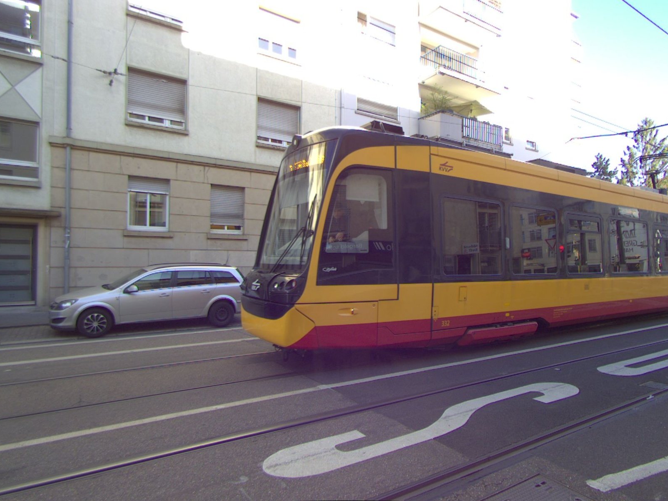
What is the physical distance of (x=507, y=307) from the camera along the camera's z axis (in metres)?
7.04

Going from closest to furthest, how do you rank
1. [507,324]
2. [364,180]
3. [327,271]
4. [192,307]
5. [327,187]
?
[327,271] < [364,180] < [327,187] < [507,324] < [192,307]

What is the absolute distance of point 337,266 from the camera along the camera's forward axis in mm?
5627

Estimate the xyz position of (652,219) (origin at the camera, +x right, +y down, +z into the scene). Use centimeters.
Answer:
(834, -77, 1038)

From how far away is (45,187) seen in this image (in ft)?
39.0

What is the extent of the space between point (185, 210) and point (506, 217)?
10.3m

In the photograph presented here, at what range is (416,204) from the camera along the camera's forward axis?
6.02 metres

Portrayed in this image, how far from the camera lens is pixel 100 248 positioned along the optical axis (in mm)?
12517

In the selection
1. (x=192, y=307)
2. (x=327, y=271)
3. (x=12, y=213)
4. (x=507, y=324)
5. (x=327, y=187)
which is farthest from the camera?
(x=12, y=213)

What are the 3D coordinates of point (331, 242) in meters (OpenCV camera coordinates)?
(-0.03, -0.10, 5.64)

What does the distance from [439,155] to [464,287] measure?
2.01 metres

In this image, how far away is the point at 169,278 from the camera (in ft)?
32.4

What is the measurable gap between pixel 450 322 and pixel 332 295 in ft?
6.68

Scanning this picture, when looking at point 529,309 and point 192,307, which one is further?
point 192,307

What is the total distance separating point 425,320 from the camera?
6055 mm

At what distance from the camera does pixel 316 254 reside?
5959 millimetres

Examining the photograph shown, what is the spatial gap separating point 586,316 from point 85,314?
35.3 feet

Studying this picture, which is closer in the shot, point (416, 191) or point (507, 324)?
point (416, 191)

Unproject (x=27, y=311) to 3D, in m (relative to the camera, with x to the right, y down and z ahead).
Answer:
(-7.99, 1.54, 11.12)

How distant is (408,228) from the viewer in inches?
235

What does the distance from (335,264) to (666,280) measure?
34.2ft

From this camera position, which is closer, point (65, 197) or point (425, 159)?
point (425, 159)

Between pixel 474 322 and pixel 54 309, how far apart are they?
844cm
